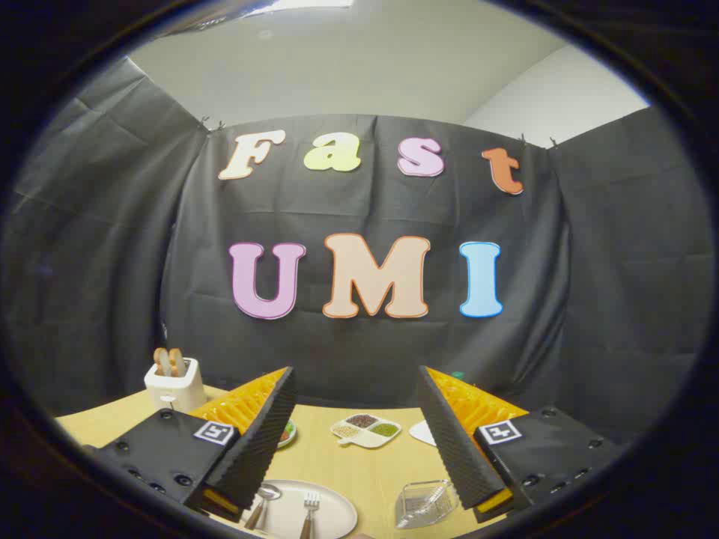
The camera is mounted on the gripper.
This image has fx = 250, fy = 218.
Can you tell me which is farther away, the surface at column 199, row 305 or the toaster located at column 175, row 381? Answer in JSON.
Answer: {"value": "surface at column 199, row 305"}
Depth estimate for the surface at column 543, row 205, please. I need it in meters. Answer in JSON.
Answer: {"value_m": 0.792}
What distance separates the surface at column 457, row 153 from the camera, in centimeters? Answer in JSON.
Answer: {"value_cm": 87.1}
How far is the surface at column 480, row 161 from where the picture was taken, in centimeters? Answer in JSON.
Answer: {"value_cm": 86.3}
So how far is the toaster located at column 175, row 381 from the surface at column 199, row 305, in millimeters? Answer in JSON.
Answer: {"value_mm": 467}
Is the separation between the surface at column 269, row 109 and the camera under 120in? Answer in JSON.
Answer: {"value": true}
